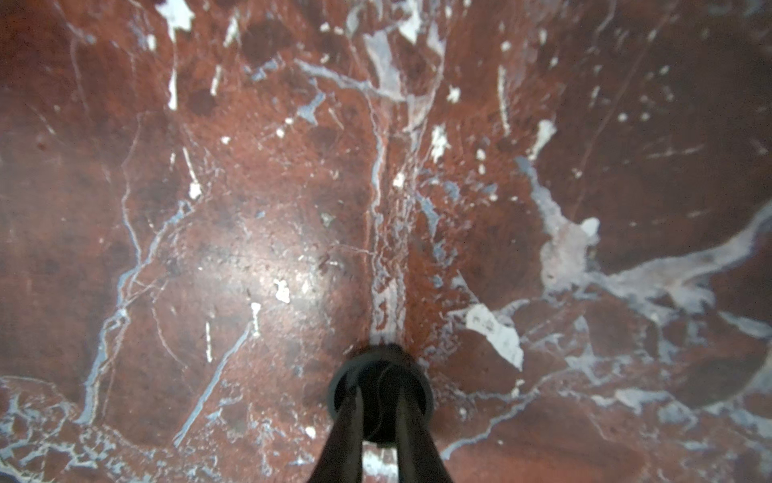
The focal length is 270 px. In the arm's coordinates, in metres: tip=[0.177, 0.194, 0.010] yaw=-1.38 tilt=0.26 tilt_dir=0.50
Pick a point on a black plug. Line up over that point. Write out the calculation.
Black plug: at (380, 417)
Going straight down, the gripper lands at: (379, 398)
Offset right in the image ≈ 0.000 m
Offset up in the image ≈ -0.005 m
Image right, in the arm's axes = (cos(yaw), sin(yaw)) = (cos(-1.38), sin(-1.38)) = (0.190, -0.982)
Image up, in the arm's axes = (-sin(yaw), cos(yaw)) = (0.982, 0.190)
Move = offset right × image right + offset up × image up = 0.000 × (0.190, -0.982) + (-0.005) × (0.982, 0.190) = (-0.005, -0.001) m
Target = tip + move = (0.177, 0.194) + (-0.005, -0.001) = (0.172, 0.193) m
Length of the move = √((-0.005)² + (-0.001)²) = 0.005 m
Lined up already (within 0.02 m)? 0.005 < 0.02, so yes
